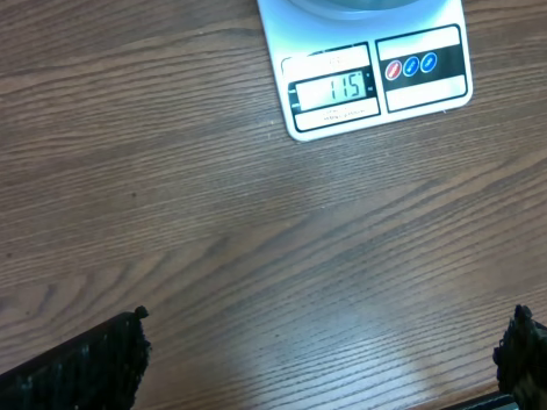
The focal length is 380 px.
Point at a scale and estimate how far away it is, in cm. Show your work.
Pixel: (372, 69)
Opposite edges: (273, 68), (465, 26)
Apparent span = √((465 - 273)² + (68 - 26)²) = 197 px
True span ≈ 15.3 cm
Depth = focal length × true span / apparent span = 380 × 15.3 / 197 = 29.5 cm
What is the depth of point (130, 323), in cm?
9.0
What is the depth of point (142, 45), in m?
0.29
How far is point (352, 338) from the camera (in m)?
0.33
